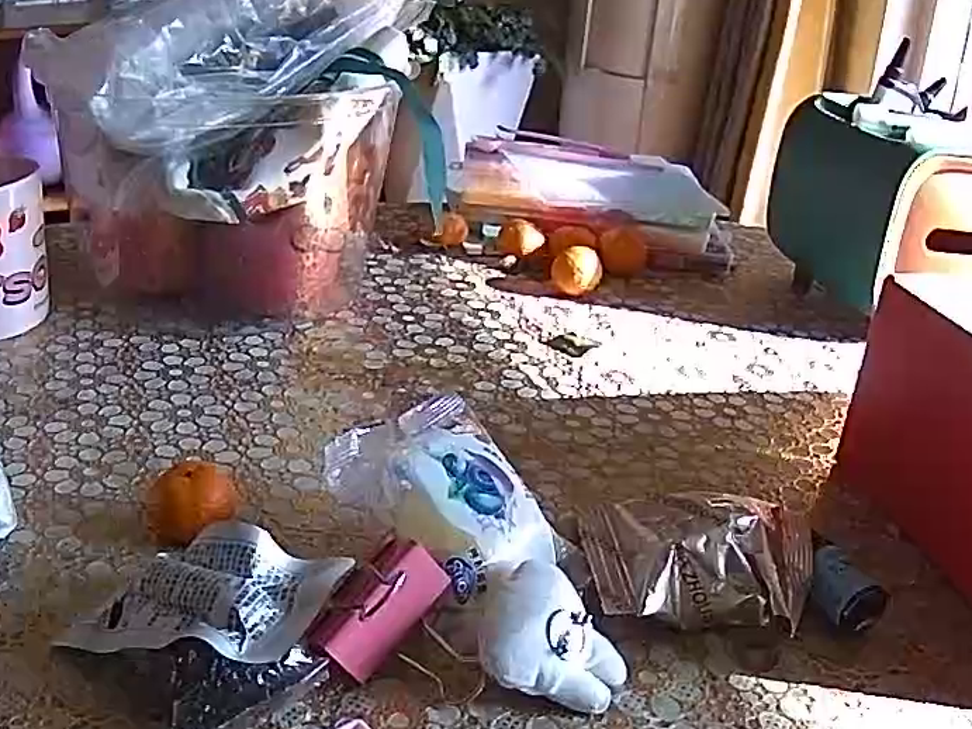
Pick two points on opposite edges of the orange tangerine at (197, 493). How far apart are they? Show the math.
True size ~ 4.2 cm
Edge pixels: (145, 524), (231, 474)
Apparent size = sqrt((231 - 145)**2 + (524 - 474)**2) = 99 px
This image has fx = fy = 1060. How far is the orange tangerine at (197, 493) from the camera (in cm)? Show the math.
Distance = focal length * true size / apparent size = 1060 * 4.2 / 99 = 45.0 cm
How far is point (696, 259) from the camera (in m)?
0.74
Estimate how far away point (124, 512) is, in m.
0.45
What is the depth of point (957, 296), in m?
0.50
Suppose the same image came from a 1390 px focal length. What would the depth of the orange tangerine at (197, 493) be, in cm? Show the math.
Distance = focal length * true size / apparent size = 1390 * 4.2 / 99 = 59.0 cm
